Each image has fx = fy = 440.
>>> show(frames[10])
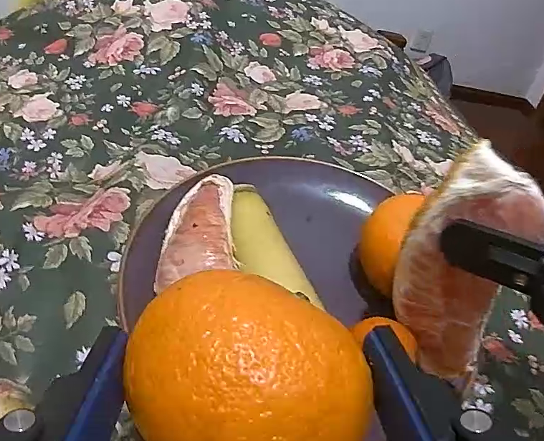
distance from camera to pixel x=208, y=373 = 0.086m
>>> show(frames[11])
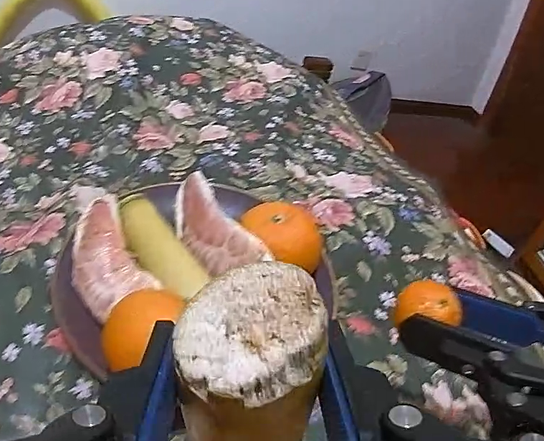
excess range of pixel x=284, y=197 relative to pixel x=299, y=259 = 0.118m
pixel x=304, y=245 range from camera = 0.298m
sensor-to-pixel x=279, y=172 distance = 0.443m
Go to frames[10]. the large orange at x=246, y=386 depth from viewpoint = 0.085m
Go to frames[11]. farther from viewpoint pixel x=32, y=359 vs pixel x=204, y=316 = pixel x=32, y=359
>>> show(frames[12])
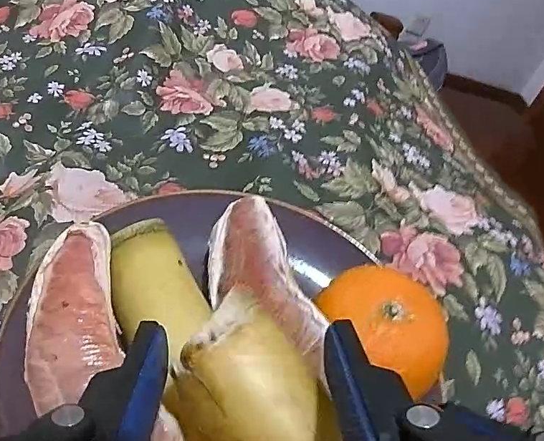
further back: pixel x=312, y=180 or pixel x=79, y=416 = pixel x=312, y=180
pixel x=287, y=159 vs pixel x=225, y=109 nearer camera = pixel x=287, y=159
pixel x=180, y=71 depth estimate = 0.356m
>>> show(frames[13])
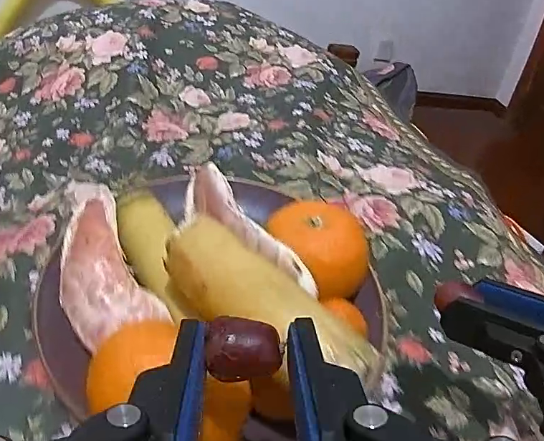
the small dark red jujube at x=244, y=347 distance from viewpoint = 0.121m
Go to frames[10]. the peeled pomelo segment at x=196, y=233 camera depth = 0.206m
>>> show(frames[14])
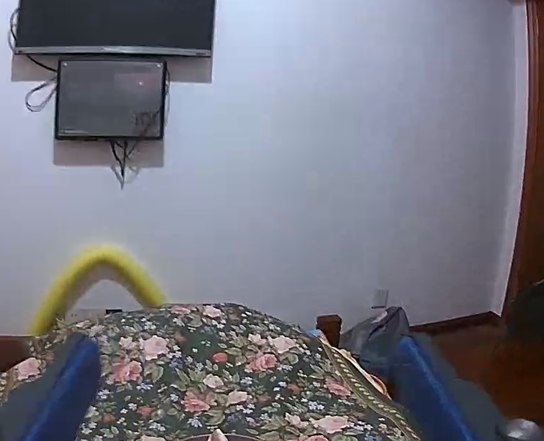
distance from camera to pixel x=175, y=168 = 1.634m
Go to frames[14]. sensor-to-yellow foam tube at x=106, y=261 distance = 1.578m
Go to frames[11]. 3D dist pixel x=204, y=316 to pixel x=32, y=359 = 0.180m
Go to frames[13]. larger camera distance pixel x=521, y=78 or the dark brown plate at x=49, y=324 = pixel x=521, y=78
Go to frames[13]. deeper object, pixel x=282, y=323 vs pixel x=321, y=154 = pixel x=321, y=154
